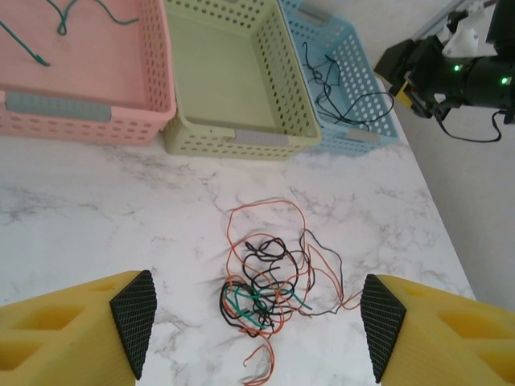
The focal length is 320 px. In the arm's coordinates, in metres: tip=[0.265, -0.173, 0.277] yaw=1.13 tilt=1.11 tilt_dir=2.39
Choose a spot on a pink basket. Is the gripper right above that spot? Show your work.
Pink basket: at (109, 67)
Spot straight below the gripper: (114, 339)
Error right in the image ≈ -0.077 m
Error up in the image ≈ 0.314 m
Image right, in the arm's axes = (cos(yaw), sin(yaw)) = (cos(1.13), sin(1.13)) = (0.427, 0.904)
Image up, in the arm's axes = (-sin(yaw), cos(yaw)) = (-0.904, 0.427)
Move = error right × image right + error up × image up = -0.077 × (0.427, 0.904) + 0.314 × (-0.904, 0.427) = (-0.317, 0.064) m
Target = tip + move = (0.265, -0.173) + (-0.317, 0.064) = (-0.052, -0.109) m
Distance to move = √((-0.317)² + 0.064²) = 0.323 m
Lined up (within 0.02 m)? 0.323 ≥ 0.02, so no
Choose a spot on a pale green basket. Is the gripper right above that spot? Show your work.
Pale green basket: at (244, 104)
Spot straight below the gripper: (114, 339)
Error right in the image ≈ 0.121 m
Error up in the image ≈ 0.352 m
Image right, in the arm's axes = (cos(yaw), sin(yaw)) = (cos(1.13), sin(1.13)) = (0.427, 0.904)
Image up, in the arm's axes = (-sin(yaw), cos(yaw)) = (-0.904, 0.427)
Move = error right × image right + error up × image up = 0.121 × (0.427, 0.904) + 0.352 × (-0.904, 0.427) = (-0.267, 0.260) m
Target = tip + move = (0.265, -0.173) + (-0.267, 0.260) = (-0.002, 0.087) m
Distance to move = √((-0.267)² + 0.260²) = 0.373 m
Lined up (within 0.02 m)? 0.373 ≥ 0.02, so no
